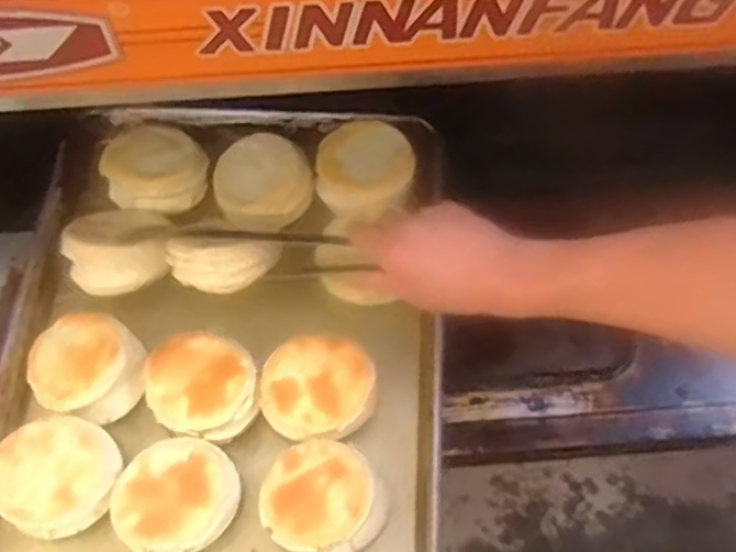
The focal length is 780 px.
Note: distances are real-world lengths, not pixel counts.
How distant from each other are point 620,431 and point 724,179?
359mm

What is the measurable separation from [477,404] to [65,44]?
473mm

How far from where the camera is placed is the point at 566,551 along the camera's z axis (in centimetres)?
148.6

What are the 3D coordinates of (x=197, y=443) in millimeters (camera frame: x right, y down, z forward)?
(-147, 145, 676)

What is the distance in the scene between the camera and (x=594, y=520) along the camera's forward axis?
1.59m

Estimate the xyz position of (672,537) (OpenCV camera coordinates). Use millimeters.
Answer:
(617, 528, 1586)

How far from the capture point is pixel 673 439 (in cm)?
73.3

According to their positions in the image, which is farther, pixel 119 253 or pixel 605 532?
pixel 605 532

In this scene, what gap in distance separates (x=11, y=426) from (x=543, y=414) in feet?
1.61

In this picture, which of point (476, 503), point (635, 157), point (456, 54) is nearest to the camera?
point (456, 54)

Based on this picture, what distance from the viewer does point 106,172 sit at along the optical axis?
0.79m

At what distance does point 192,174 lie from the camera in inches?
31.67

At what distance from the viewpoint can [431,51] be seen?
0.53 meters

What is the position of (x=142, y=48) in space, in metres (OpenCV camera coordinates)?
(-0.148, -0.148, 0.512)

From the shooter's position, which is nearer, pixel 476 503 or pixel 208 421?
pixel 208 421

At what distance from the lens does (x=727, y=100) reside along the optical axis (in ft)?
2.73

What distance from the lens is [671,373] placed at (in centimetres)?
76.6

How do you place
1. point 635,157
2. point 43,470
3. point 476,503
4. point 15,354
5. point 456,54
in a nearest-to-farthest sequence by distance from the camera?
1. point 456,54
2. point 43,470
3. point 15,354
4. point 635,157
5. point 476,503

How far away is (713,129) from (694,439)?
350mm

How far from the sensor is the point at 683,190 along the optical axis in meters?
0.94

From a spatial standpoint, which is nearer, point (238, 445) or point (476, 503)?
point (238, 445)

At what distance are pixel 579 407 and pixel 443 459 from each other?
0.461 feet

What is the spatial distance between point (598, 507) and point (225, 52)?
4.480 ft
